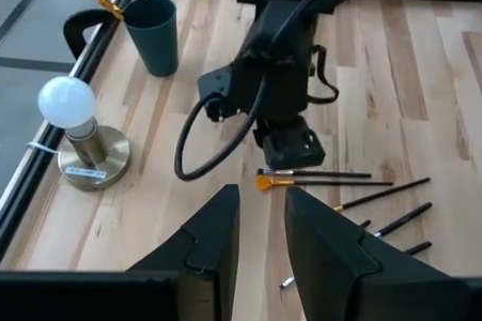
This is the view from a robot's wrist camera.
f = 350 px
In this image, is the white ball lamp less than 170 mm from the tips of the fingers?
no
